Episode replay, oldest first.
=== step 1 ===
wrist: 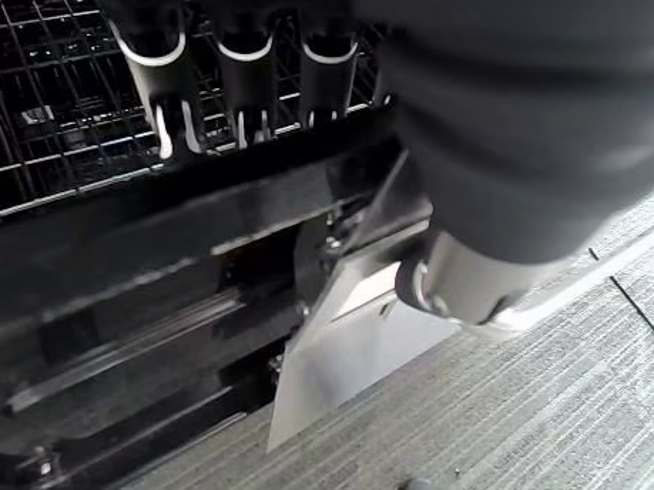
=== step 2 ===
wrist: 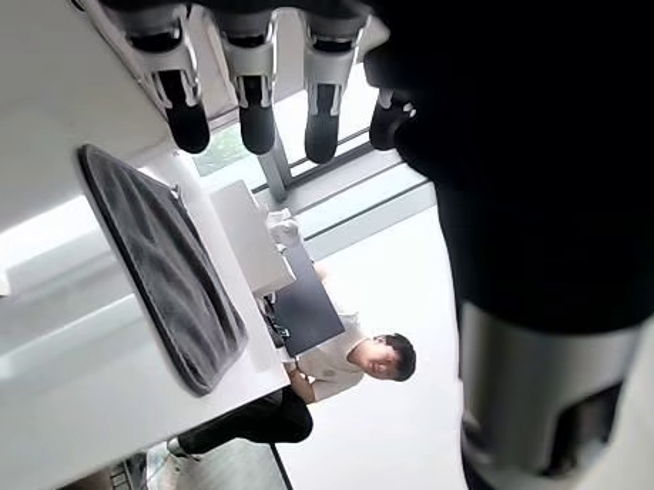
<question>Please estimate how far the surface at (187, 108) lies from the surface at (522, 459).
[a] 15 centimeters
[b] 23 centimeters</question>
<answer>a</answer>
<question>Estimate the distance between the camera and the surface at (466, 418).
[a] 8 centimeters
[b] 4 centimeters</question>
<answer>a</answer>
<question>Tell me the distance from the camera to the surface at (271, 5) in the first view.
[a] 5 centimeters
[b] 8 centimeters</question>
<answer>b</answer>
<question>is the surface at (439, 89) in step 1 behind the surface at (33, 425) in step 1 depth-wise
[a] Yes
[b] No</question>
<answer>b</answer>
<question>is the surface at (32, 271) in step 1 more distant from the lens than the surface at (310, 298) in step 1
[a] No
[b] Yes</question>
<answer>a</answer>
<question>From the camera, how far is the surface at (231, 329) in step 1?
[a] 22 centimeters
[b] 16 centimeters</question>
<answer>b</answer>
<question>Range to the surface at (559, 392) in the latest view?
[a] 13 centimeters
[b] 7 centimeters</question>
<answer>b</answer>
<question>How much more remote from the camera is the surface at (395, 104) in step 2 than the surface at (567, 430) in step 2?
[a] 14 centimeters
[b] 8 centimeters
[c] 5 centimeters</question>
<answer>b</answer>
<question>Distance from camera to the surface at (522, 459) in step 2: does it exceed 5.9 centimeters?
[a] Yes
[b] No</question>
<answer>a</answer>
